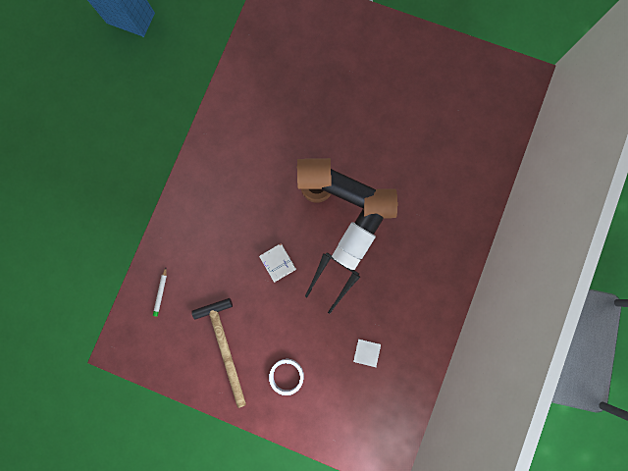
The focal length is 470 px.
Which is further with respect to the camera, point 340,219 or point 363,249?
point 340,219

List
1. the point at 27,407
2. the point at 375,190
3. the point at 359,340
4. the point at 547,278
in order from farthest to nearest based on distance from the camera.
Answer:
the point at 27,407
the point at 359,340
the point at 375,190
the point at 547,278

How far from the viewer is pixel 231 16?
2.43 m

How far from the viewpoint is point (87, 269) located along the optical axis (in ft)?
7.53

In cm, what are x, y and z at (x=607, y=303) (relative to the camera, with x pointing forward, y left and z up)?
(175.3, -109.5, -25.4)

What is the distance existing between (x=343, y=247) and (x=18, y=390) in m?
1.99

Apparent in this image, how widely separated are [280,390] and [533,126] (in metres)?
1.04

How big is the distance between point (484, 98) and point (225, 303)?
3.118 ft

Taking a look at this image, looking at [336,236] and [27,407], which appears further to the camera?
[27,407]

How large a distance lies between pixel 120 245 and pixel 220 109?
1208mm

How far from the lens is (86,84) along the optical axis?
2408 millimetres

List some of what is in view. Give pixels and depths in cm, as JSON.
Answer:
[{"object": "hammer", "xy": [223, 343], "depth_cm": 129.0}, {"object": "tile", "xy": [367, 352], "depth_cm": 129.0}, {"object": "box", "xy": [277, 262], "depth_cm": 130.9}]

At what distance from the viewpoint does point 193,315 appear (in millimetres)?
1300

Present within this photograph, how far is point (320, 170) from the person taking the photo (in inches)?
41.80

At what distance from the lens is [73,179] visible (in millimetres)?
2352

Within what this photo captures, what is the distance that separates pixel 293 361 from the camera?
128.4cm

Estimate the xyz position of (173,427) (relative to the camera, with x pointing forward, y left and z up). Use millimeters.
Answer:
(2196, 658, -896)

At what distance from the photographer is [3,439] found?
2214 mm
